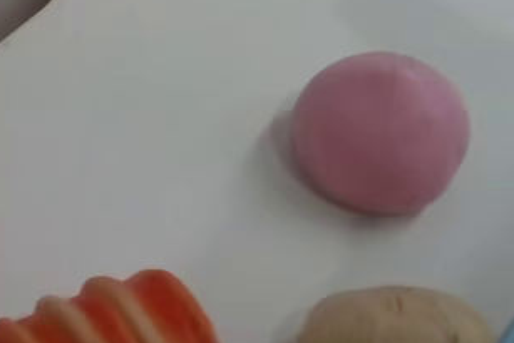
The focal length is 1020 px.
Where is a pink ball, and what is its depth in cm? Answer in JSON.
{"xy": [379, 121], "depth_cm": 36.0}
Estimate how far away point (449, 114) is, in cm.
36.4
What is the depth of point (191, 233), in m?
0.367
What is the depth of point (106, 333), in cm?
29.0
